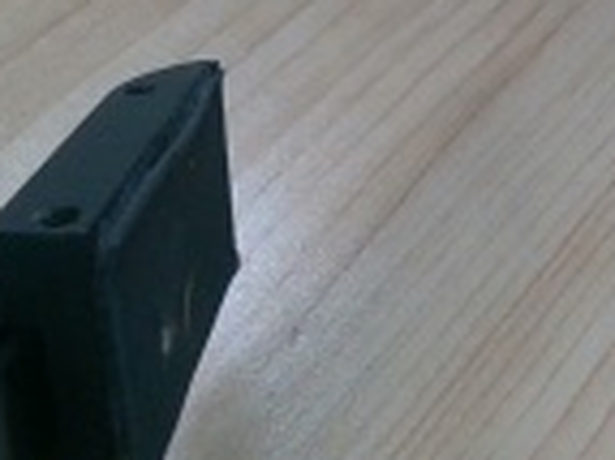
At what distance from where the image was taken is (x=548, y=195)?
159mm

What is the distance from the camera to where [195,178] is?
99mm

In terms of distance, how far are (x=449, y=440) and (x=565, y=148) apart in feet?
0.185

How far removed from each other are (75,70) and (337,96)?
4.4cm

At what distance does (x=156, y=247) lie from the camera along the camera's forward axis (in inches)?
3.46

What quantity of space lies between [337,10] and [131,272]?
0.100m

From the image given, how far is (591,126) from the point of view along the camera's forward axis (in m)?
0.165

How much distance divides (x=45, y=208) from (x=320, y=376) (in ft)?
0.236

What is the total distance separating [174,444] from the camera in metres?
0.139

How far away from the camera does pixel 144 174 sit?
88 millimetres

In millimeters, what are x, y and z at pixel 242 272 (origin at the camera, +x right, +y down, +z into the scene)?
(-9, 6, 149)

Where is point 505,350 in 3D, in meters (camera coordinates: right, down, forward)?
(0.032, 0.019, 0.148)

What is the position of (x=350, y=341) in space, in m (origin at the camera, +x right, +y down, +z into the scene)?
(0.007, 0.017, 0.147)

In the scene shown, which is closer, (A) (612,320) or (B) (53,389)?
(B) (53,389)

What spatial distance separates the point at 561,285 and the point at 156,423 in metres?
0.084

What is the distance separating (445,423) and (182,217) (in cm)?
6.6

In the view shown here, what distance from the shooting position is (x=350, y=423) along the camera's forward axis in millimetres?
142

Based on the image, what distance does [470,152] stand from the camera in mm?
161

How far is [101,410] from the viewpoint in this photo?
0.082m
